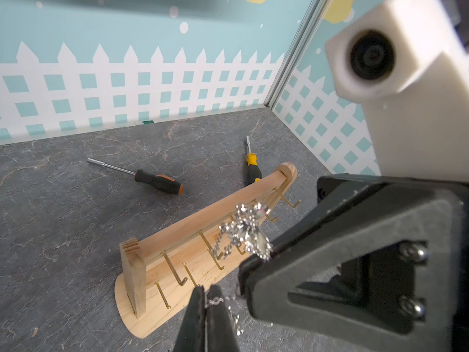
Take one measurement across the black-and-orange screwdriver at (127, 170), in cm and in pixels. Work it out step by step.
Real span: about 20.1 cm
Edge pixels: (88, 158), (182, 189)
Span in pixels = sqrt((182 - 88)^2 + (189 - 158)^2) = 99 px
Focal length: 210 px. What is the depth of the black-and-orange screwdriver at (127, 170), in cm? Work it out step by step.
Distance from the camera = focal length * real span / span in pixels = 210 * 20.1 / 99 = 42.6 cm
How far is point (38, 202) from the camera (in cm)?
35.7
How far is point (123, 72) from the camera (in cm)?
47.1
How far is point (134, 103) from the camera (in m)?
0.537
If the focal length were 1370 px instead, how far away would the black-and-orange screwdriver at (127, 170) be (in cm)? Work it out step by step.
Distance from the camera = focal length * real span / span in pixels = 1370 * 20.1 / 99 = 278.2 cm
